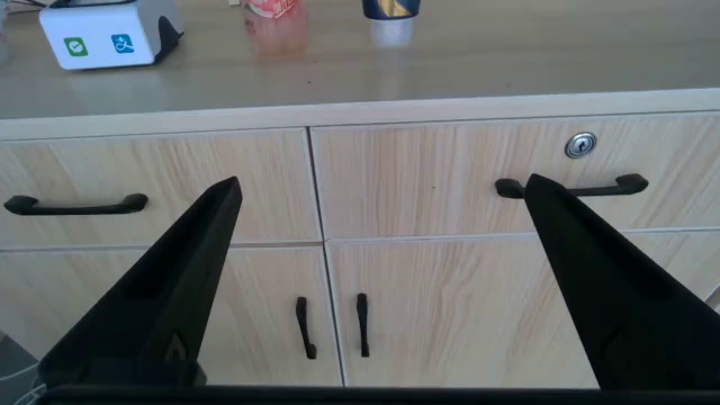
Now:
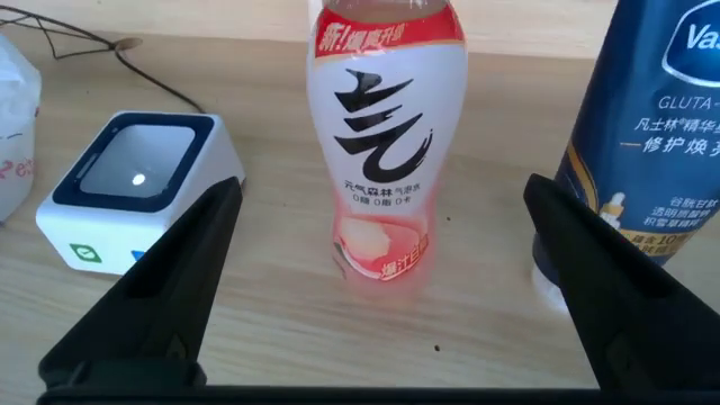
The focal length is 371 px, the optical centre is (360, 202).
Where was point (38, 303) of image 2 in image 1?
[41, 90]
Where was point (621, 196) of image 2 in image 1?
out of view
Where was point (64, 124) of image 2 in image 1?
[21, 41]
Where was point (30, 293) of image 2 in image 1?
[33, 88]
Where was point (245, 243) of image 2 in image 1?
[185, 57]
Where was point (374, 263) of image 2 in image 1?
[266, 4]
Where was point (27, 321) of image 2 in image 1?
[36, 95]
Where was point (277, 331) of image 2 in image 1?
[213, 74]
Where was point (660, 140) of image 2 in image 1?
out of view
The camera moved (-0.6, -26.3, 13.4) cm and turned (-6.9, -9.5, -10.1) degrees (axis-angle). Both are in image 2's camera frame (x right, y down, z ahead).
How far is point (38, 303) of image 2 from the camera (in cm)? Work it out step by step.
In image 1: (41, 90)
Lens distortion: small
With the camera's turn undone = (41, 90) rotated by (6.9, 9.5, 10.1) degrees = (148, 9)
Parallax in y = 9 - 303 = -294 px
Pixels from centre = 9 - 202 = -193 px
Depth = (focal length · move down - pixels from centre · move ahead) / parallax = (371 · (-26.3) - (-193) · 13.4) / (-294) = (-9757.3 - (-2586.2)) / (-294) = -7171.1 / (-294) = 24.4 cm
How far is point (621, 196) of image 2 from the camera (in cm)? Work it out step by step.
In image 1: out of view, so can't triangulate
Depth ≈ 15.4 cm
